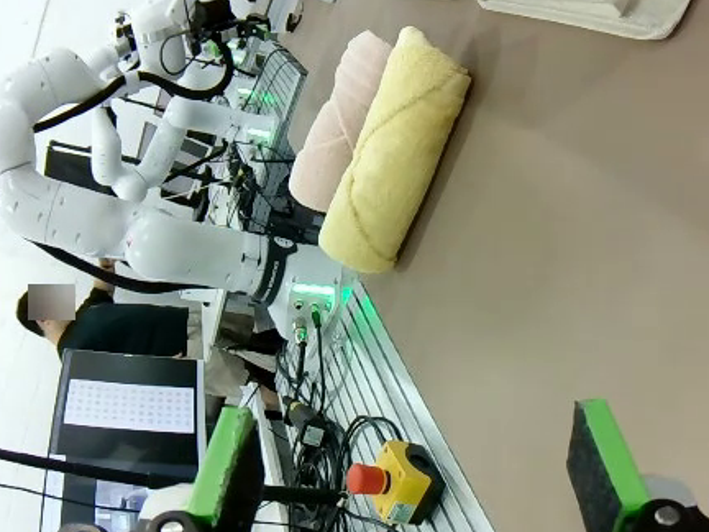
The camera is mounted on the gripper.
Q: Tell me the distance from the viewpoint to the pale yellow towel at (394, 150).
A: About 20.5 inches from the camera.
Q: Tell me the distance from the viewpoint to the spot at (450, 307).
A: About 18.7 inches from the camera.
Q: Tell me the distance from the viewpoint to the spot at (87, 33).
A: About 167.4 inches from the camera.
